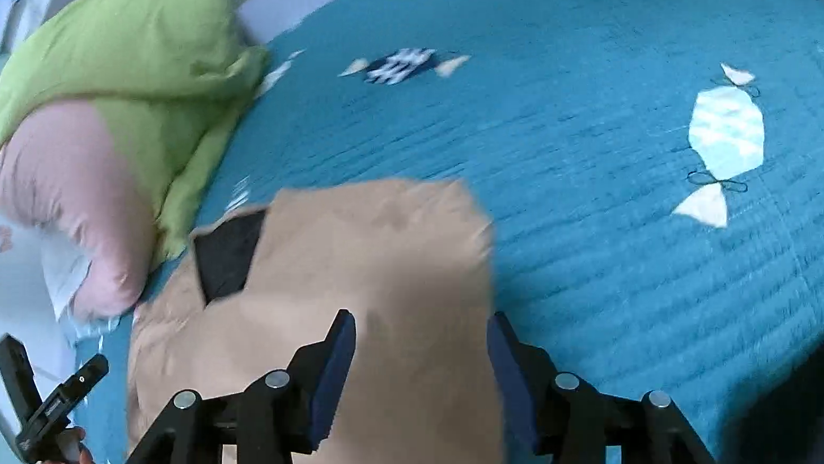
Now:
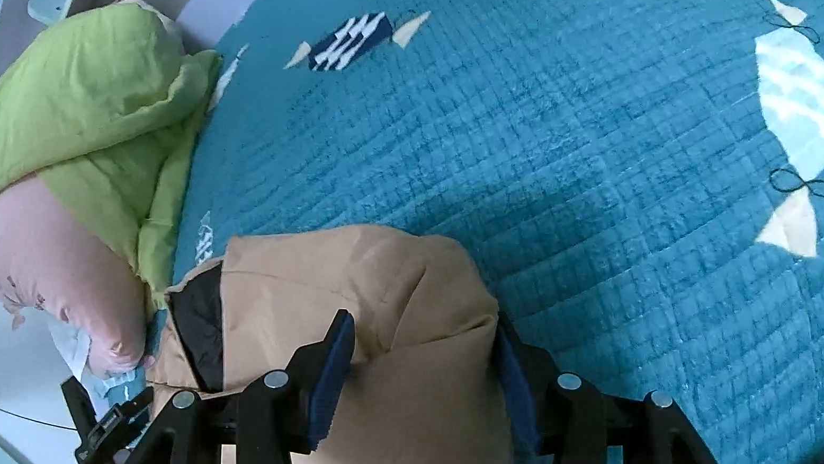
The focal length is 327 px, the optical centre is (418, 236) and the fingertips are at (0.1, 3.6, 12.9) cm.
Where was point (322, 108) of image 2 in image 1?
[373, 110]
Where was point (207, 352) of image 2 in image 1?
[229, 280]
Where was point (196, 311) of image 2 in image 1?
[225, 246]
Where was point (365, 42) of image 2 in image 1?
[415, 69]
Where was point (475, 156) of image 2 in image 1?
[486, 149]
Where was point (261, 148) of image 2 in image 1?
[311, 131]
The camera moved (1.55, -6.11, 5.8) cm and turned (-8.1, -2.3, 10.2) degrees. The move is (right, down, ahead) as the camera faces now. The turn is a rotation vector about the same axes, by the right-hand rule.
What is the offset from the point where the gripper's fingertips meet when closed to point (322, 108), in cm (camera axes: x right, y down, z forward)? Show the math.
In image 1: (373, 110)
Lens distortion: small
With the camera's turn undone = (373, 110) rotated by (8.1, 2.3, -10.2) degrees = (357, 64)
Disparity in y = 64 − 108 = -44 px
Pixels from centre = 64 − 236 = -172 px
Depth = (focal length × move down − pixels from centre × move ahead) ÷ disparity = (327 × (-6.11) − (-172) × 5.8) ÷ (-44) = (-1997.97 − (-997.6)) ÷ (-44) = -1000.37 ÷ (-44) = 22.7 cm
Right of the camera ≈ -7.3 cm
Down from the camera ≈ -9.6 cm
From the fingertips = (right, down, depth) − fingertips = (-7.3, -9.6, 22.7) − (0.1, 3.6, 12.9) = (-7.4, -13.2, 9.8) cm
Is that point where the fingertips would close? no
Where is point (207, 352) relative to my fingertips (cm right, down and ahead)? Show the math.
In image 1: (229, 280)
Lens distortion: too large to triangulate
Estimated depth ≈ 21.3 cm
Right of the camera ≈ -17.2 cm
Down from the camera ≈ 9.5 cm
From the fingertips = (right, down, depth) − fingertips = (-17.2, 9.5, 21.3) − (0.1, 3.6, 12.9) = (-17.3, 5.9, 8.4) cm
Is that point where the fingertips would close? no
